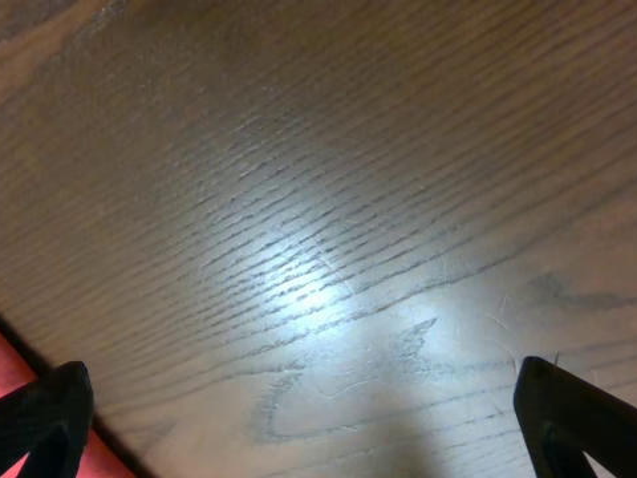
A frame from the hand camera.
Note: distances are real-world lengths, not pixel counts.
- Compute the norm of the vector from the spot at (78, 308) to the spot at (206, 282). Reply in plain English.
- 2.8 inches
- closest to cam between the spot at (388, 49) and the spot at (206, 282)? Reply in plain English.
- It's the spot at (388, 49).
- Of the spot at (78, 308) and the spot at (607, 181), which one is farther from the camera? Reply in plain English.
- The spot at (78, 308) is more distant.
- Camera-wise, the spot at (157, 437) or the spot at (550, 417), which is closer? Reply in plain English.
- The spot at (550, 417).
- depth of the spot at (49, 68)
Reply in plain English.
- Close to 6.5 inches.
